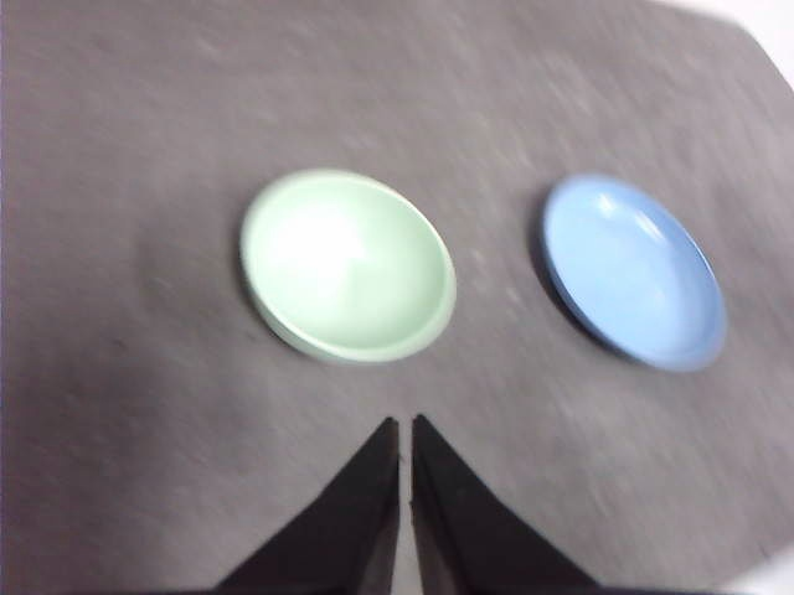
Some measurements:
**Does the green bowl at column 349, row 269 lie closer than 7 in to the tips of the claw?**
No.

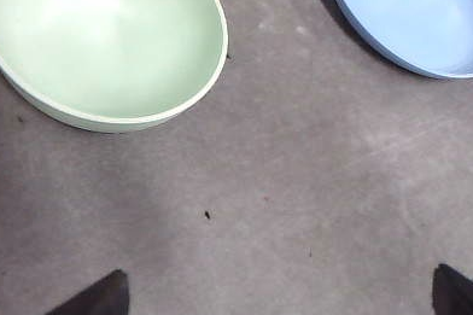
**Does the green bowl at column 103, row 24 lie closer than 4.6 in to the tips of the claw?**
No.

